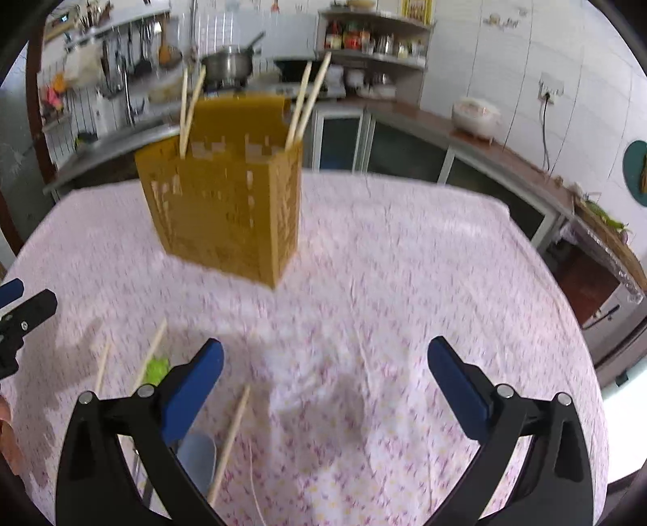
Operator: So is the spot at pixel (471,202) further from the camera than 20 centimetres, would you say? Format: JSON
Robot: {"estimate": true}
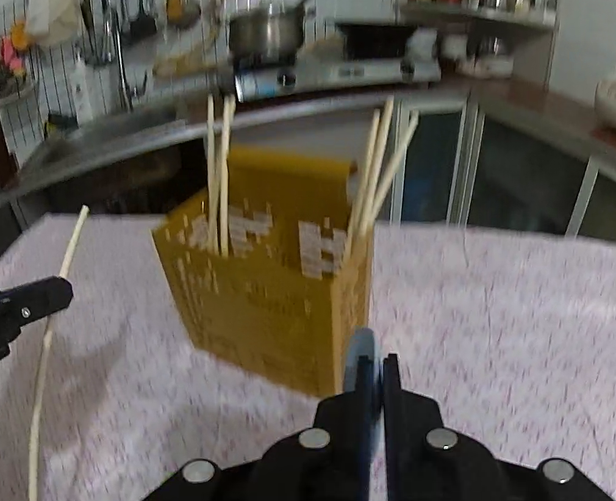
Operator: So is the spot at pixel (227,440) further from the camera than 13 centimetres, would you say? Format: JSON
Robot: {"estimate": true}
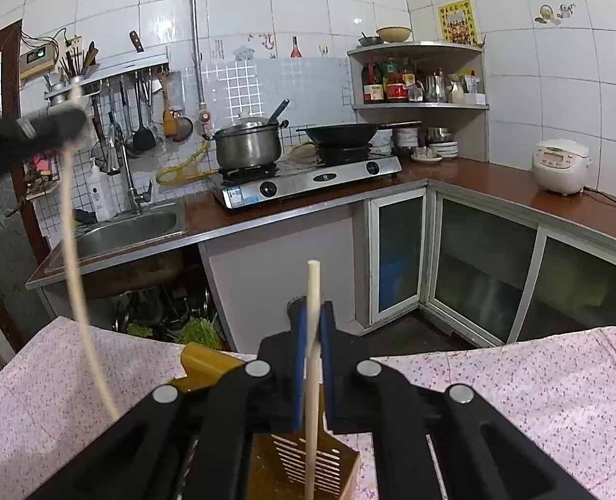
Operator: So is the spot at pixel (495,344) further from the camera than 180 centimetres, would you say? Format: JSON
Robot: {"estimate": false}
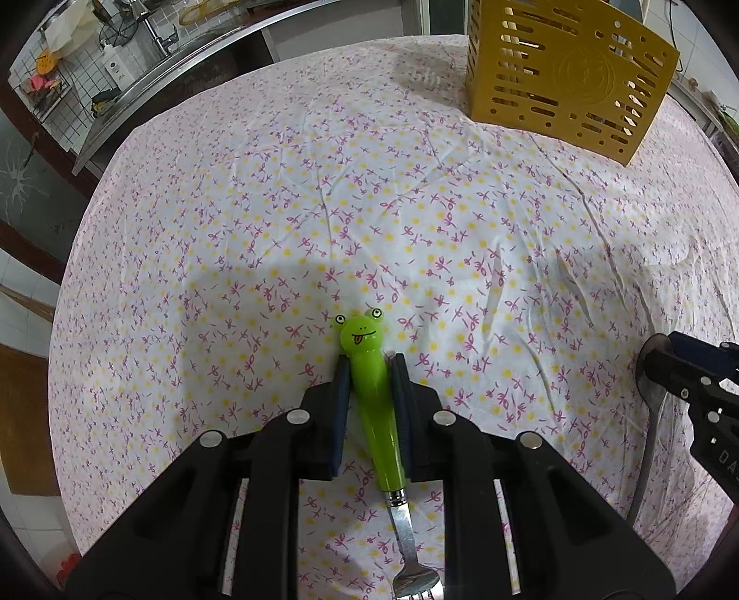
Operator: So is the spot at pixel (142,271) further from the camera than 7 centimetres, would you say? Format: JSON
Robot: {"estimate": true}
